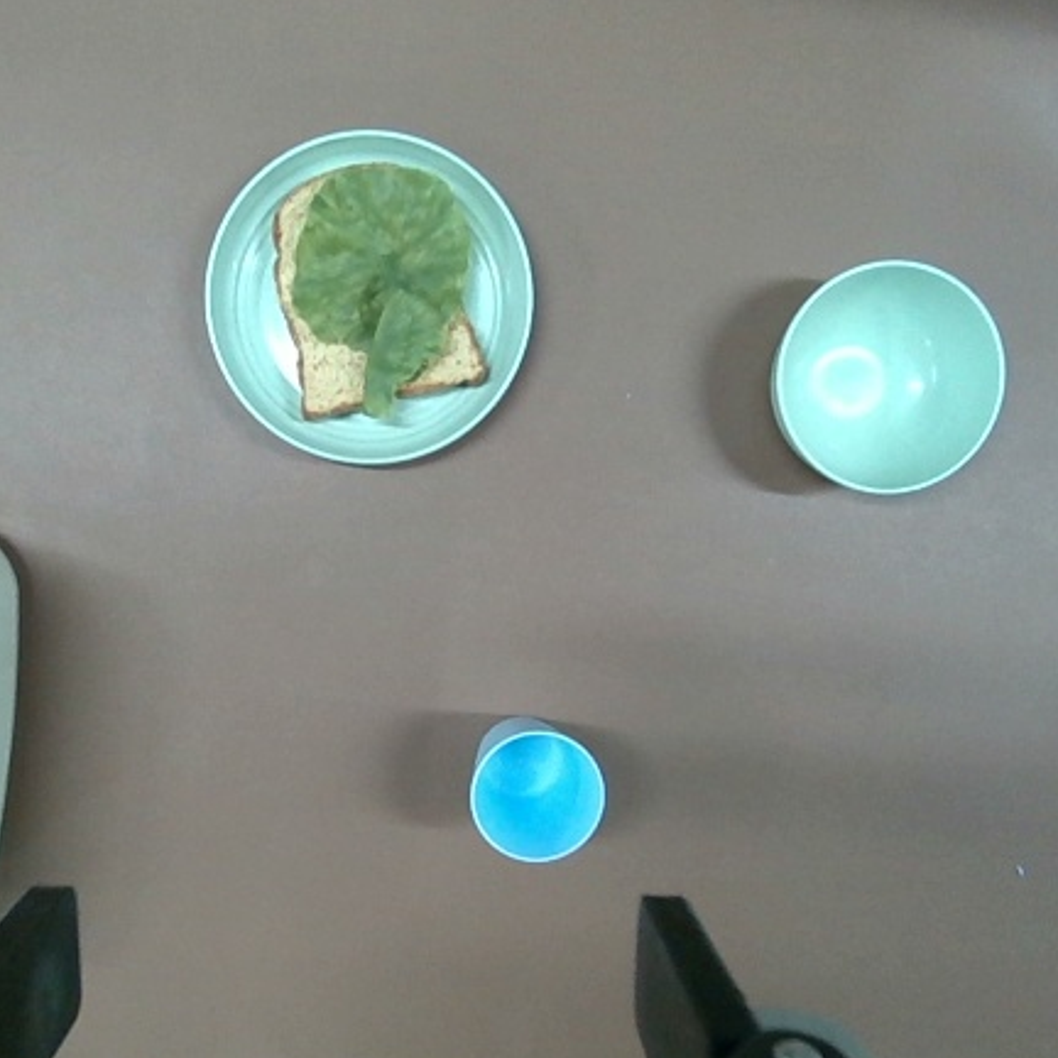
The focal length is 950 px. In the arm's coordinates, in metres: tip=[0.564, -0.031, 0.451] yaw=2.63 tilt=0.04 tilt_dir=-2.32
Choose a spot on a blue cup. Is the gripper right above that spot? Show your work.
Blue cup: pixel (540, 797)
Going straight down, the gripper lands at: (399, 646)
Gap right in the image: about 0.087 m
Gap up in the image: about -0.093 m
Image right, in the arm's axes = (cos(yaw), sin(yaw)) = (cos(2.63), sin(2.63)) = (-0.872, 0.490)
Image up, in the arm's axes = (-sin(yaw), cos(yaw)) = (-0.490, -0.872)
Move = gap right * image right + gap up * image up = 0.087 * (-0.872, 0.490) + (-0.093) * (-0.490, -0.872) = (-0.030, 0.124) m
New position = tip + move = (0.564, -0.031) + (-0.030, 0.124) = (0.534, 0.093) m
Distance to move = sqrt((-0.030)^2 + 0.124^2) = 0.128 m
Lined up (within 0.02 m)? 0.128 >= 0.02, so no
